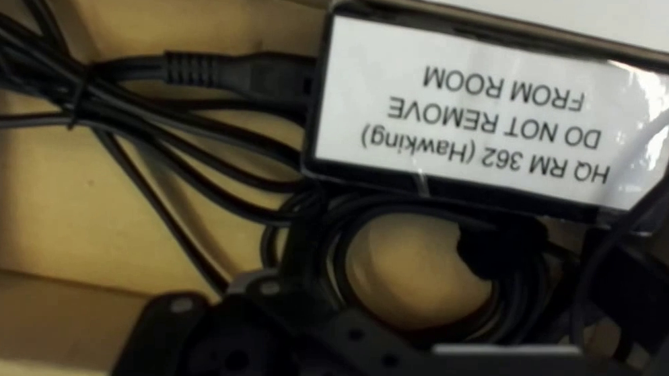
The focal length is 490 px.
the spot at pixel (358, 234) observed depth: 19 centimetres
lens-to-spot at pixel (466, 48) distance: 13 centimetres
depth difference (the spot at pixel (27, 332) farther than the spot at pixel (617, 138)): 4 centimetres
